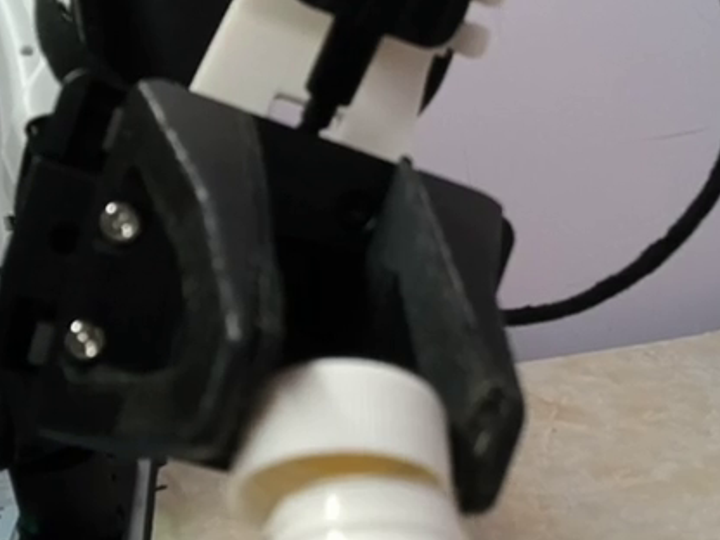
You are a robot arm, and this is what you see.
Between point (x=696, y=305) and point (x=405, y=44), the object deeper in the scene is point (x=696, y=305).
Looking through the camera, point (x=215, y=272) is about 103 mm away.
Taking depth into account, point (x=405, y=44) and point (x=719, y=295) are 746 mm apart.
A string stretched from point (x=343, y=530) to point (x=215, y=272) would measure 34 mm.
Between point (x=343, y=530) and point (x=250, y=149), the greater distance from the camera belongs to point (x=250, y=149).
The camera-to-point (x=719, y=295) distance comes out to 827 mm.
